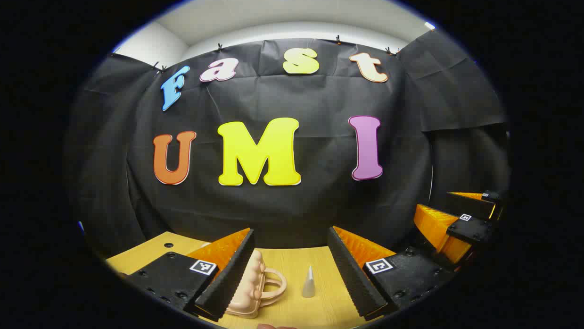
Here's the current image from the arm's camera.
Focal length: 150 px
I'm wondering how far point (316, 127) is from point (360, 76). Use mm.
409

Is the gap between the camera and point (316, 127) smaller than 300 millimeters?
No

Estimate depth: point (252, 124). Use mm.
542

Quick check: how far is point (313, 96) from point (334, 84)? Use mm.
131

